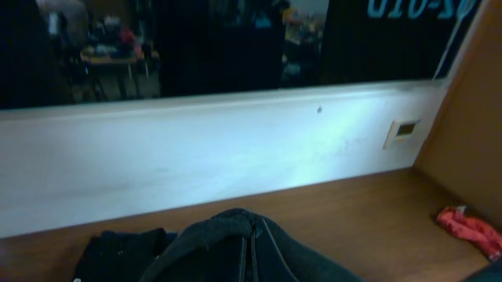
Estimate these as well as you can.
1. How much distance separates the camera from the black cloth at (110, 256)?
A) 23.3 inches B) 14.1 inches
A
